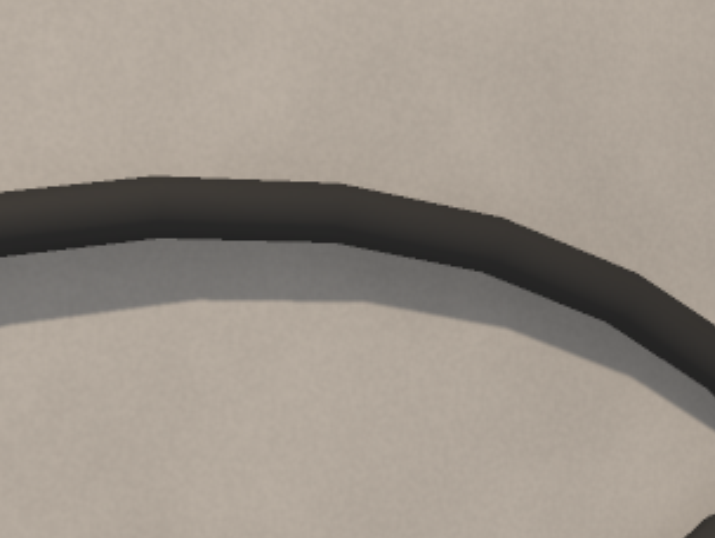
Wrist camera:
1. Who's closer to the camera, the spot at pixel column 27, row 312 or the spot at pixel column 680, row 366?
spot at pixel column 27, row 312
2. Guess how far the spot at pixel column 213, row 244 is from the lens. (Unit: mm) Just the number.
138
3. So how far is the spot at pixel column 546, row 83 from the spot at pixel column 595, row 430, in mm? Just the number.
43
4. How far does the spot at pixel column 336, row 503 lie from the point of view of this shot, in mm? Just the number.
140
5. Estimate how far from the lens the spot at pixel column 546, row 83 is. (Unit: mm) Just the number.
155
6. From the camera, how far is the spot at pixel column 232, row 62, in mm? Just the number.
140
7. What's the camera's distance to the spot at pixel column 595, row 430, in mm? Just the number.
153
